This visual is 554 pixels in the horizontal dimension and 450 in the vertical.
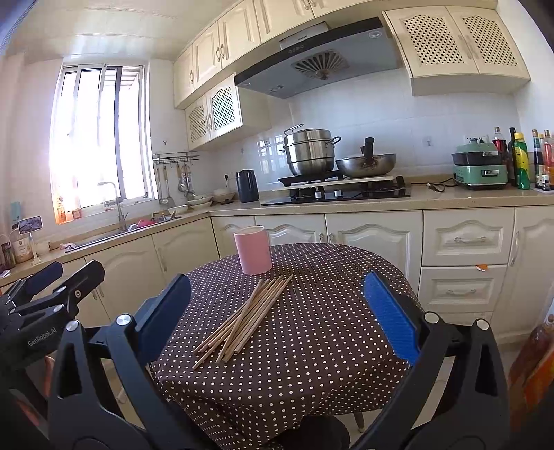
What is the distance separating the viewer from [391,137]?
3.665 feet

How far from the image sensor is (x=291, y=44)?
3.108 feet

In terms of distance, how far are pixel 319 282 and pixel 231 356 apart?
0.248 m

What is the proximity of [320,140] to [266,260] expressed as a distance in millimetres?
771

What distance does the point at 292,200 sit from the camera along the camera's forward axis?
113.3cm

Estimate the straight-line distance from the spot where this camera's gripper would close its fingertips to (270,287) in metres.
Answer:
0.335

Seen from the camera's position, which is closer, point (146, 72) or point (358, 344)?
point (358, 344)

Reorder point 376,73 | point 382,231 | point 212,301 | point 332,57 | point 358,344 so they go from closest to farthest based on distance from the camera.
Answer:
point 358,344 < point 212,301 < point 382,231 < point 332,57 < point 376,73

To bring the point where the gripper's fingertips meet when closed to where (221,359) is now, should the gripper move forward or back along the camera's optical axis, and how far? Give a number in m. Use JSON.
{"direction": "forward", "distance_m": 0.111}

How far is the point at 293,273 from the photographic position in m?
0.502

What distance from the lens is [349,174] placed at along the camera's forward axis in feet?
3.223

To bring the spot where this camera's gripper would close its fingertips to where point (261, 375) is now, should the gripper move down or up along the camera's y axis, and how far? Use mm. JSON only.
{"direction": "down", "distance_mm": 167}

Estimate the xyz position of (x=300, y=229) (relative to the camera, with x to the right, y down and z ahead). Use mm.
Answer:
(101, 76, 979)

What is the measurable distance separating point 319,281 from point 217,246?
109.4cm

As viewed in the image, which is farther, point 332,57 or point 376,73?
point 376,73

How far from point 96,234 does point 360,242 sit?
169.9 centimetres

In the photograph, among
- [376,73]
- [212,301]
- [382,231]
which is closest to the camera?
[212,301]

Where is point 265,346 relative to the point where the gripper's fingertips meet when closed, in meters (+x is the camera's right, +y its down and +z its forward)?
(-0.019, 0.158, 0.138)

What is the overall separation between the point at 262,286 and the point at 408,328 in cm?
41.4

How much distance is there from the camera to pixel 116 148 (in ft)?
4.438

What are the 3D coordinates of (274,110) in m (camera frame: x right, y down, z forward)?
(-0.033, -0.815, 1.559)

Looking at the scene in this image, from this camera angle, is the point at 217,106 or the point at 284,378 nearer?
the point at 284,378

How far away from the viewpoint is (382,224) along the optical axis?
744mm

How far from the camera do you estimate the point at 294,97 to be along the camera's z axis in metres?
1.429

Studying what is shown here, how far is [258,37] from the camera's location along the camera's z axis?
3.245 ft

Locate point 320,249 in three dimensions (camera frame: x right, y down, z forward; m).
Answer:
(0.127, 0.109, 0.624)

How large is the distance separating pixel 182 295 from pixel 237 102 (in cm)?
152.3
